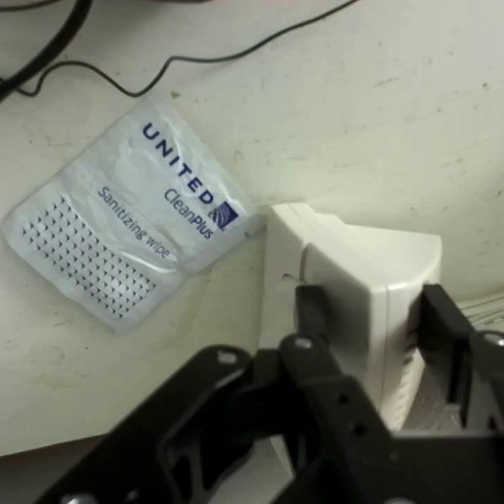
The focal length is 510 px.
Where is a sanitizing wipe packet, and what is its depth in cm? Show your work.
Pixel: (141, 212)
Opposite edges: (55, 284), (211, 154)
Size in the image = sqrt((211 - 55)^2 + (284 - 154)^2) = 203 px
Physical size ≈ 7.8 cm
Distance from the camera = focal length * physical size / size in the image = 510 * 7.8 / 203 = 19.6 cm
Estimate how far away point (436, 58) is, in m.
0.19
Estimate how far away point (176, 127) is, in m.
0.18
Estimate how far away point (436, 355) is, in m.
0.15
